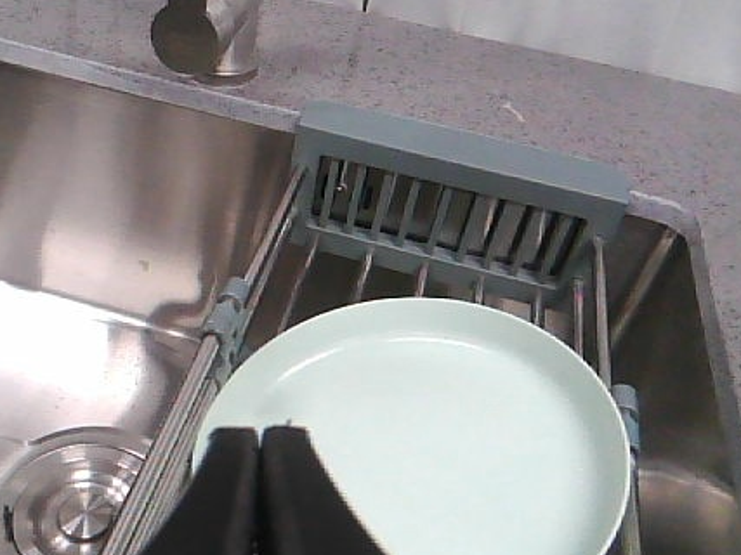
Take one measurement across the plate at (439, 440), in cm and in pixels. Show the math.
Actual span: about 17.8 cm
Opposite edges: (275, 338), (608, 545)
Span in pixels = sqrt((608 - 275)^2 + (545 - 338)^2) = 392 px
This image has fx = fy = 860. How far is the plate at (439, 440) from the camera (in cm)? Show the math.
Distance from the camera = focal length * actual span / span in pixels = 860 * 17.8 / 392 = 39.1 cm
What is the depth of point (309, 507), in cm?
9.3
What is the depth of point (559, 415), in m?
0.383
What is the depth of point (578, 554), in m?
0.326
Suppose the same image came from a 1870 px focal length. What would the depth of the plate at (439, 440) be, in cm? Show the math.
Distance from the camera = focal length * actual span / span in pixels = 1870 * 17.8 / 392 = 84.9 cm
